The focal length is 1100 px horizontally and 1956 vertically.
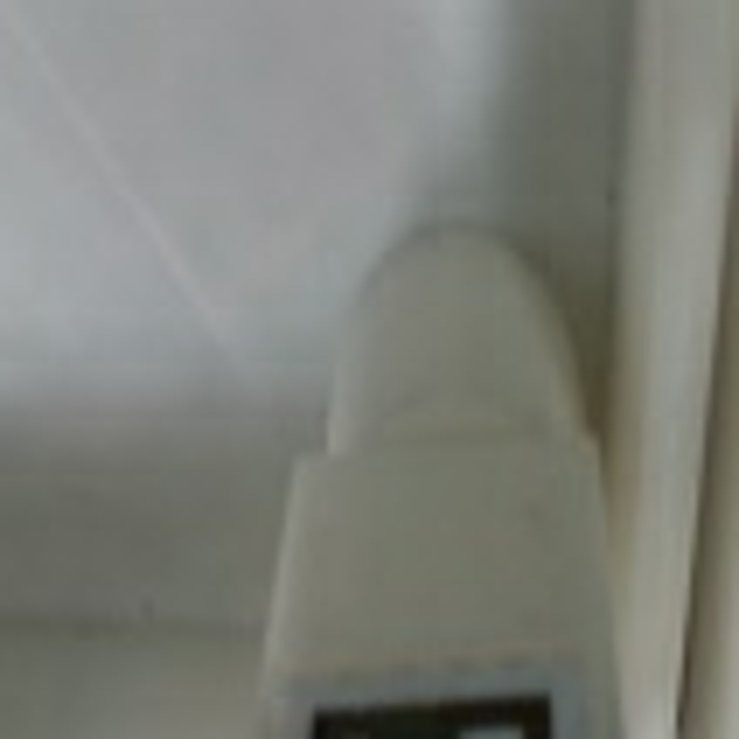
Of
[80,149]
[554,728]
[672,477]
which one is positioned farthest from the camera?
[80,149]

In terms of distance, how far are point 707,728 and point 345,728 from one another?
0.188ft

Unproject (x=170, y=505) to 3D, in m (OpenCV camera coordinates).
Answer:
(-0.025, 0.010, 0.145)

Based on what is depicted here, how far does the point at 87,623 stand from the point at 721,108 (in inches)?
3.62

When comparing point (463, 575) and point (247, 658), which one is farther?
point (247, 658)

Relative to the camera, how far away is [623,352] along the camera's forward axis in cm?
12.6

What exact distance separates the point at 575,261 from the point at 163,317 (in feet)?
0.17

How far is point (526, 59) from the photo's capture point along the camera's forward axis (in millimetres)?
127

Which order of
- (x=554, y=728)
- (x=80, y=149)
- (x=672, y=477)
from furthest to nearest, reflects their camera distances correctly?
(x=80, y=149) → (x=672, y=477) → (x=554, y=728)

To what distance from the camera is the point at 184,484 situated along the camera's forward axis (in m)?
0.14

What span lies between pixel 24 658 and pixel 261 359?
0.126 ft

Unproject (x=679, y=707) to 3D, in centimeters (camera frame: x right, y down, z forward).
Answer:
(3.7, 2.3, 13.0)

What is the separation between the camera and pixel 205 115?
0.13 meters

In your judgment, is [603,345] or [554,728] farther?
[603,345]

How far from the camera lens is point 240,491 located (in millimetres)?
144

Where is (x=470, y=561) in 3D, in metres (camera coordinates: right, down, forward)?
(0.009, 0.010, 0.096)

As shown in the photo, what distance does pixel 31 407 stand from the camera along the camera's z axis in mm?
143

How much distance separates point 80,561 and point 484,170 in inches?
2.37

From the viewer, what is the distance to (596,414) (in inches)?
5.41

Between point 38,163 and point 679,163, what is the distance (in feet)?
0.24

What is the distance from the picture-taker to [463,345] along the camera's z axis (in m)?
0.12

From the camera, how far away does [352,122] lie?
0.428 ft

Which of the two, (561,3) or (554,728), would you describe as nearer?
(554,728)
